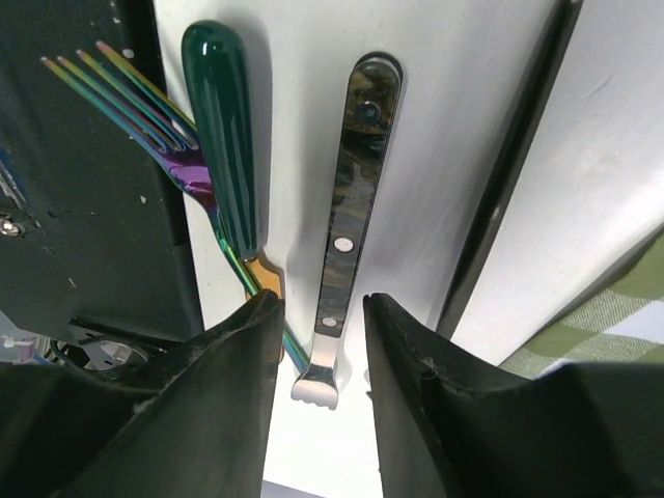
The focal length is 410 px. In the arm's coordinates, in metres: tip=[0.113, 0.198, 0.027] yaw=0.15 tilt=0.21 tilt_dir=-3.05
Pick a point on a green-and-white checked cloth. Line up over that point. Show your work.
Green-and-white checked cloth: pixel (616, 326)
Spot straight below the gripper: (324, 289)
Gap right in the picture ≈ 0.102 m
Gap up in the picture ≈ 0.003 m
Picture right, in the arm's axes = (cos(yaw), sin(yaw)) = (cos(0.15), sin(0.15)) = (0.989, 0.149)
Picture up, in the arm's axes = (-sin(yaw), cos(yaw)) = (-0.149, 0.989)
Move = gap right · picture right + gap up · picture up = 0.102 · (0.989, 0.149) + 0.003 · (-0.149, 0.989) = (0.100, 0.018) m
Goal = tip + move = (0.113, 0.198) + (0.100, 0.018) = (0.213, 0.216) m
Distance to move = √(0.100² + 0.018²) = 0.102 m
Lined up already (within 0.02 m)? 0.102 ≥ 0.02, so no
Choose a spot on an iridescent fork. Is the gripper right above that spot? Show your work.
Iridescent fork: pixel (171, 144)
Spot straight below the gripper: (324, 289)
Gap right in the picture ≈ -0.049 m
Gap up in the picture ≈ 0.052 m
Picture right, in the arm's axes = (cos(yaw), sin(yaw)) = (cos(0.15), sin(0.15)) = (0.989, 0.149)
Picture up, in the arm's axes = (-sin(yaw), cos(yaw)) = (-0.149, 0.989)
Move = gap right · picture right + gap up · picture up = -0.049 · (0.989, 0.149) + 0.052 · (-0.149, 0.989) = (-0.056, 0.044) m
Goal = tip + move = (0.113, 0.198) + (-0.056, 0.044) = (0.057, 0.242) m
Distance to move = √((-0.056)² + 0.044²) = 0.071 m
Lined up (within 0.02 m)? 0.071 ≥ 0.02, so no
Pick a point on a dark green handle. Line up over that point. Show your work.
Dark green handle: pixel (213, 49)
Spot straight below the gripper: (324, 289)
Gap right in the picture ≈ -0.025 m
Gap up in the picture ≈ 0.086 m
Picture right, in the arm's axes = (cos(yaw), sin(yaw)) = (cos(0.15), sin(0.15)) = (0.989, 0.149)
Picture up, in the arm's axes = (-sin(yaw), cos(yaw)) = (-0.149, 0.989)
Move = gap right · picture right + gap up · picture up = -0.025 · (0.989, 0.149) + 0.086 · (-0.149, 0.989) = (-0.038, 0.081) m
Goal = tip + move = (0.113, 0.198) + (-0.038, 0.081) = (0.075, 0.279) m
Distance to move = √((-0.038)² + 0.081²) = 0.089 m
Lined up already (within 0.02 m)? 0.089 ≥ 0.02, so no
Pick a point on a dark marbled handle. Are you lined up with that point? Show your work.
Dark marbled handle: pixel (375, 83)
Spot straight below the gripper: (324, 289)
Gap right in the picture ≈ 0.010 m
Gap up in the picture ≈ 0.079 m
Picture right, in the arm's axes = (cos(yaw), sin(yaw)) = (cos(0.15), sin(0.15)) = (0.989, 0.149)
Picture up, in the arm's axes = (-sin(yaw), cos(yaw)) = (-0.149, 0.989)
Move = gap right · picture right + gap up · picture up = 0.010 · (0.989, 0.149) + 0.079 · (-0.149, 0.989) = (-0.002, 0.080) m
Goal = tip + move = (0.113, 0.198) + (-0.002, 0.080) = (0.111, 0.278) m
Distance to move = √((-0.002)² + 0.080²) = 0.080 m
Lined up (within 0.02 m)? 0.080 ≥ 0.02, so no
